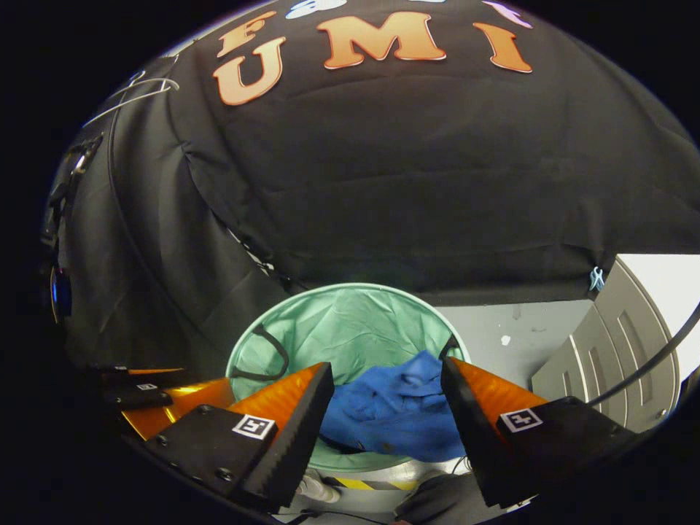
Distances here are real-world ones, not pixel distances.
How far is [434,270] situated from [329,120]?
748 mm

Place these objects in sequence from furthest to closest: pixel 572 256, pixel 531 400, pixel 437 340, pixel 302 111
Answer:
pixel 572 256, pixel 302 111, pixel 437 340, pixel 531 400

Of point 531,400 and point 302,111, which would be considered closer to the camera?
point 531,400

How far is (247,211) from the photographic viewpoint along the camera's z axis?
0.904m

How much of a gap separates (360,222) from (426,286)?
0.446m

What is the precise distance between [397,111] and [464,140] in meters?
0.220

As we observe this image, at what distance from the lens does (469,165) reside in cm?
59.0

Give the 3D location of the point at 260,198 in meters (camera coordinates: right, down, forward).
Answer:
(-0.367, -0.290, 0.860)

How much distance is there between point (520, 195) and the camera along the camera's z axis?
1.951 feet

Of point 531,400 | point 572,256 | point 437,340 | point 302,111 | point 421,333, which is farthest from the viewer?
point 572,256

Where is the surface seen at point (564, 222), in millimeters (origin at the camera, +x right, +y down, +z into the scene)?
(807, -188, 588)

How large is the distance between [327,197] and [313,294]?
47.2cm

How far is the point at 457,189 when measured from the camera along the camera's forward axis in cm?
65.5

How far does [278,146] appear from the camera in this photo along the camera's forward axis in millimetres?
685

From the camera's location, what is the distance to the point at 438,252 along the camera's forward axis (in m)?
0.841

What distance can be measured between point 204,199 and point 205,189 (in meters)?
0.049

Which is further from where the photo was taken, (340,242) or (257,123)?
(340,242)

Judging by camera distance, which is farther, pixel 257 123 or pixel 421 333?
pixel 257 123

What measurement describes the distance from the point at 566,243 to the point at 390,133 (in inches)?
33.32

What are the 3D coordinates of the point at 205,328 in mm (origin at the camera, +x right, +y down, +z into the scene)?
(-620, 303, 804)

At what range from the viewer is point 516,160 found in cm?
52.3

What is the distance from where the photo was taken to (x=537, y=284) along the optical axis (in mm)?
820

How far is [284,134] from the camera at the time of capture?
64.6cm
